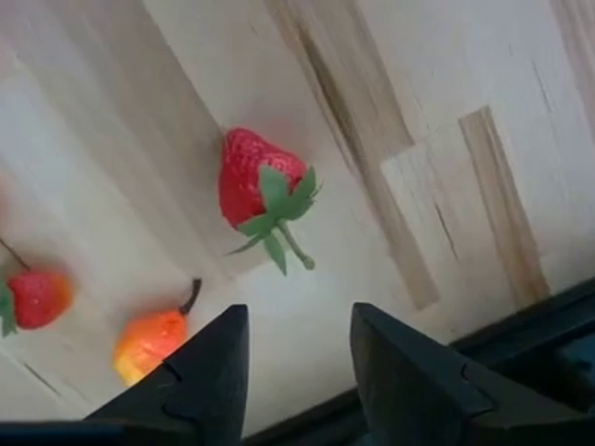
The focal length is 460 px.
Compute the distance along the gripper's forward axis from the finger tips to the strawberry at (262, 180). Around 4.1 cm forward.
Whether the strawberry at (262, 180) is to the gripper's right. no
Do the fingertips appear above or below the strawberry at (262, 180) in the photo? In the photo, the fingertips are below the strawberry at (262, 180).
